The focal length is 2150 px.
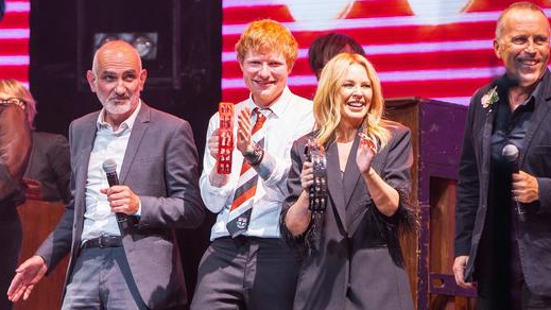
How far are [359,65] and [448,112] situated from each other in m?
1.48

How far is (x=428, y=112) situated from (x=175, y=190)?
47.5 inches

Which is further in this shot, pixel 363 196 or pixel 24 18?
pixel 24 18

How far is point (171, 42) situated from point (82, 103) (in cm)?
65

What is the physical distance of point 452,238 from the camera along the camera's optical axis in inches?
379

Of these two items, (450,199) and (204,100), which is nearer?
(450,199)

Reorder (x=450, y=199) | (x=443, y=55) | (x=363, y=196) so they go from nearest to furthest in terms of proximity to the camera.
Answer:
(x=363, y=196), (x=450, y=199), (x=443, y=55)

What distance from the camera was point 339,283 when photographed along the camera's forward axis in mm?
7850

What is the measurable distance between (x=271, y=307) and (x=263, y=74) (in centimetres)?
104

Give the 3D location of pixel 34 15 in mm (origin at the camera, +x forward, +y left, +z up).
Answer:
(13184, 1474, 854)

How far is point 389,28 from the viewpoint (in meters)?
12.3

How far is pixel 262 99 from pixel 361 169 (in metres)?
1.26

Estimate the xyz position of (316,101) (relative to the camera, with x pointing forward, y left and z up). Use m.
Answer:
(8.35, -0.16, 0.21)

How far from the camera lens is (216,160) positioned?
859 centimetres

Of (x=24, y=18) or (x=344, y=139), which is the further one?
(x=24, y=18)

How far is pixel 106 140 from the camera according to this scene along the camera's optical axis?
363 inches

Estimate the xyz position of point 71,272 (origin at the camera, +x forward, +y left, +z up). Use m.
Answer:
(8.99, 0.85, -0.49)

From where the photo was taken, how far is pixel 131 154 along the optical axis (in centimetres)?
906

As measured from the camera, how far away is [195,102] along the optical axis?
1235 cm

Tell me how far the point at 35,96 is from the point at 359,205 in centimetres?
521

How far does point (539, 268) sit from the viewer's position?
25.4 feet

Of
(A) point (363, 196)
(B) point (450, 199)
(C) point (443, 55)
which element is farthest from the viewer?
(C) point (443, 55)

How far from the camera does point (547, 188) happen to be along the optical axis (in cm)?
780
